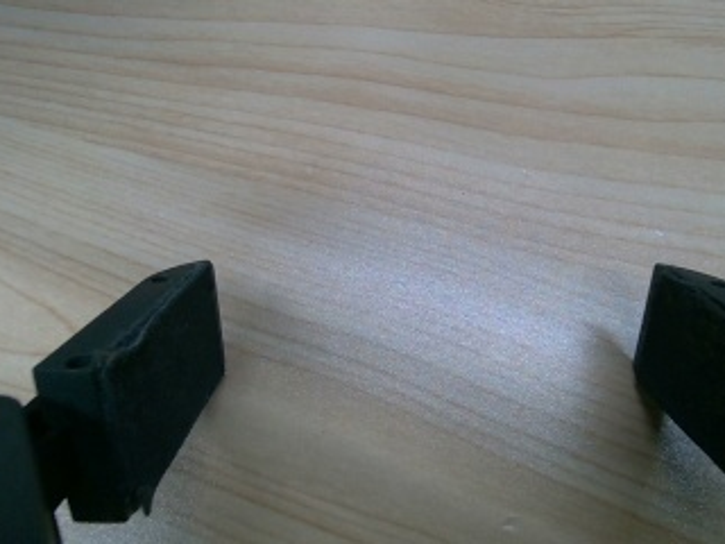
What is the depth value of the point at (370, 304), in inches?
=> It's roughly 4.2 inches from the lens.
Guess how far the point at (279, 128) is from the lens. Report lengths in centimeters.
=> Approximately 13.0 centimeters.
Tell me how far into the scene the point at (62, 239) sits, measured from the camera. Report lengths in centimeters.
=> It's about 11.8 centimeters away.
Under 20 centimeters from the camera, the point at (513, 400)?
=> Yes
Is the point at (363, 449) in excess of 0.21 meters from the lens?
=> No
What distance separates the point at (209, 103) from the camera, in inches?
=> 5.3 inches from the camera.
